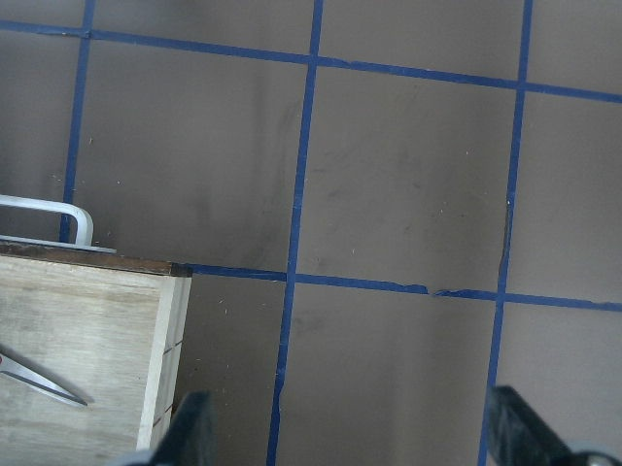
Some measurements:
The depth of the surface at (488,371) is 51 centimeters.
The distance separating the surface at (272,103) and the surface at (371,83) is roughly 11 centimeters.
Relative to the camera, the surface at (232,377) sits at a depth of 49 centimeters.
